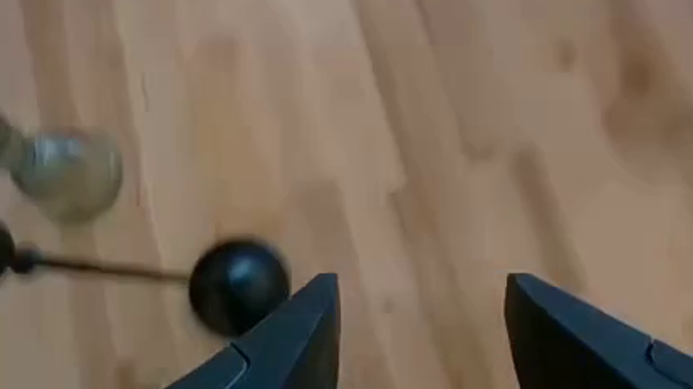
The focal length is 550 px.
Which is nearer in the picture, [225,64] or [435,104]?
[435,104]

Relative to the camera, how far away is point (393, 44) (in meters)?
0.387

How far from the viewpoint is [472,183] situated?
0.358m

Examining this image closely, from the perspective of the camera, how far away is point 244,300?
13.79 inches

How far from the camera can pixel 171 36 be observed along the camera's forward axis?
42.4 cm

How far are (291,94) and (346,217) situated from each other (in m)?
0.098

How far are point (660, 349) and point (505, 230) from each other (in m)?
0.286

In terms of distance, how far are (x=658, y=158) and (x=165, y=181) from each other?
336 mm

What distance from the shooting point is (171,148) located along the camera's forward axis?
1.322 feet

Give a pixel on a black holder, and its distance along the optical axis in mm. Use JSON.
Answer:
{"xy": [235, 280], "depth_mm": 351}

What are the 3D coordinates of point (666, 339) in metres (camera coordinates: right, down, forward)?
(0.196, 0.089, 0.317)

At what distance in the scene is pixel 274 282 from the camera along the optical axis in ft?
1.165

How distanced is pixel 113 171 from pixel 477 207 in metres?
0.260

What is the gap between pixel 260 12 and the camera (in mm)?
413

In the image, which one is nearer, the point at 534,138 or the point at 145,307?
the point at 534,138

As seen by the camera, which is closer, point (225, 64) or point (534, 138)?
point (534, 138)

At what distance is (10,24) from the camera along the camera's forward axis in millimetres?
456

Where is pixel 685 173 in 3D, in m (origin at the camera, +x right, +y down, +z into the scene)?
(0.217, -0.014, 0.334)
